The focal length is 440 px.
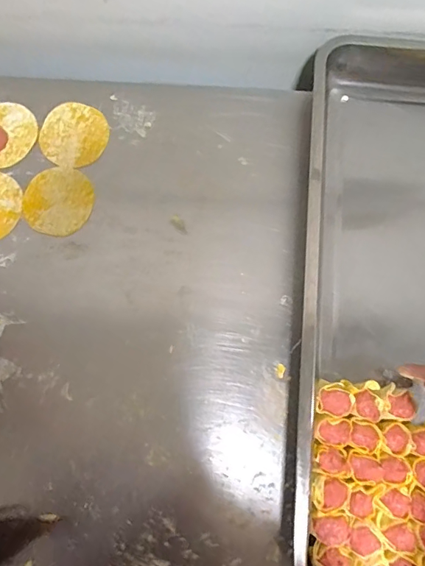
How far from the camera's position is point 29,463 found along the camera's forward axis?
1.462 feet

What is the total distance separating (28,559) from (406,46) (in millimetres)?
687

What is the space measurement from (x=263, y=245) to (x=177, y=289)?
0.363ft

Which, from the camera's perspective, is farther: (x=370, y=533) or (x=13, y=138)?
(x=13, y=138)

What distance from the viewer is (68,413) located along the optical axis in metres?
0.46

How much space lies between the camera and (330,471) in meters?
0.43

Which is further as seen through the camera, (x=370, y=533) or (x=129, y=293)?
(x=129, y=293)

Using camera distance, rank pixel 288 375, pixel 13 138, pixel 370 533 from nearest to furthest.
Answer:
pixel 370 533 → pixel 288 375 → pixel 13 138

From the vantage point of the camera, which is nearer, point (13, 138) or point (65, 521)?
point (65, 521)

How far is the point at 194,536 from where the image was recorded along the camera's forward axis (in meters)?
0.43

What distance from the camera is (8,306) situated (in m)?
0.48

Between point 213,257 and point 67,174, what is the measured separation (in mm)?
202

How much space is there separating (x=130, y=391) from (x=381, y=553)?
277mm

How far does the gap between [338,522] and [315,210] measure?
299 mm

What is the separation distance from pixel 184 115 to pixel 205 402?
34.5 centimetres

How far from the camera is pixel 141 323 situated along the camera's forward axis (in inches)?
18.86

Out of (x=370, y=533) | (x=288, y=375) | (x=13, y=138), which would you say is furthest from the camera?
(x=13, y=138)

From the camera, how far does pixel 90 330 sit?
476 millimetres

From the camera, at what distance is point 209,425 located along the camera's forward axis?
45.8 cm

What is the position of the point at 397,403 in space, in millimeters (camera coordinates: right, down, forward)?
(179, 118, 444)

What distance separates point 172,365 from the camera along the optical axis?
47.2 cm

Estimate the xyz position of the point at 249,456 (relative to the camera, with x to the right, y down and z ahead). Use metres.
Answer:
(0.037, 0.178, 0.454)

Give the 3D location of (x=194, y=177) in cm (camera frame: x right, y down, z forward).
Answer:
(-2.2, -12.6, 52.9)
